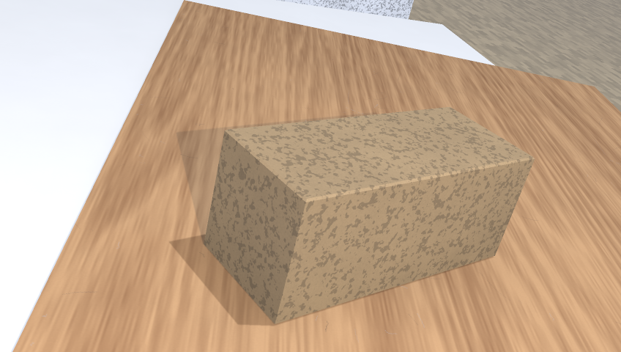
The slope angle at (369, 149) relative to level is 0 deg.
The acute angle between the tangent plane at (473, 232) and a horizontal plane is 90 deg.
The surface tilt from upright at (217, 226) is 0 deg.
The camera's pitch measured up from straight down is 63 deg.
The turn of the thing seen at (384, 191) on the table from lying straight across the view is 37 deg.
